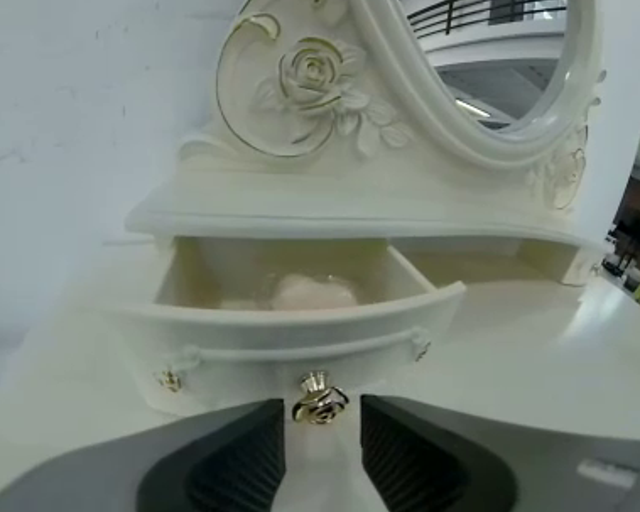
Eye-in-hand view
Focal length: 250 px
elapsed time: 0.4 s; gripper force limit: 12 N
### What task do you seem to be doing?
I seem to be opening or closing a small drawer of a white dressing table.

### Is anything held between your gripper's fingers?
Nothing appears to be held.

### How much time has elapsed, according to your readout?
0.4 s

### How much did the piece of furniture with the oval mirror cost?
Can't tell from the photo.

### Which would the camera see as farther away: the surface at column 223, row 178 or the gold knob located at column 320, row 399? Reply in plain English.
The surface at column 223, row 178, I'd say.

